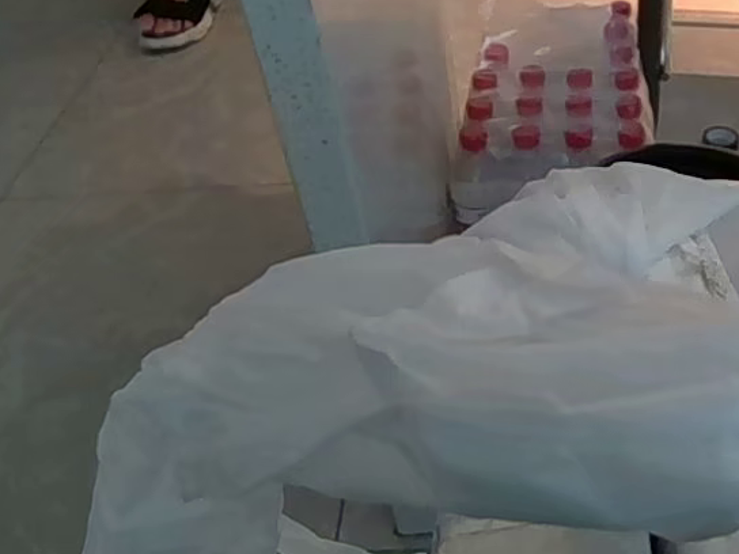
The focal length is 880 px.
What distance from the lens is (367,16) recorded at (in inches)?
25.65

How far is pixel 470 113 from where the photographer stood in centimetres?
105.2

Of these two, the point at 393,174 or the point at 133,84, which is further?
the point at 133,84

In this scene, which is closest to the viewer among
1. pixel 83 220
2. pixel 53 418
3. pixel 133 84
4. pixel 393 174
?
pixel 393 174

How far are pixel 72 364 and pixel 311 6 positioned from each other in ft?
2.47

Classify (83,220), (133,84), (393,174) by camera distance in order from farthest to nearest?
1. (133,84)
2. (83,220)
3. (393,174)

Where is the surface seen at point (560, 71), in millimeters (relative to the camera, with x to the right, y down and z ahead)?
(243, -265, 1097)

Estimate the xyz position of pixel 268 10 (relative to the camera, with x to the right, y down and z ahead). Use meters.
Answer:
(-0.056, -0.152, 0.514)

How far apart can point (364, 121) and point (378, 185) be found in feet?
0.18

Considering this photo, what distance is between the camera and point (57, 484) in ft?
3.31

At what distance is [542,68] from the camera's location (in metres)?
1.11

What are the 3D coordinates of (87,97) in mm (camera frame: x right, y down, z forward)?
(-485, -319, 1647)

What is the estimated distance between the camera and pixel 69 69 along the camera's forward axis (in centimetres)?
174.0

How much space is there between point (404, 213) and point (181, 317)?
500 mm

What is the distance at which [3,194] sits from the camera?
1450 millimetres

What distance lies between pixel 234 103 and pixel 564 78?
666 millimetres

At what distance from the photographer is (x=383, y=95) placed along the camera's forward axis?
0.70 metres

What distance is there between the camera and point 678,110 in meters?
1.35

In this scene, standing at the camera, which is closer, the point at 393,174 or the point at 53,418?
the point at 393,174

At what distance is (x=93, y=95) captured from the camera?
65.08 inches

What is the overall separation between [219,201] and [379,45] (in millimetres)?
705

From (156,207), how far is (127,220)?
0.148 ft
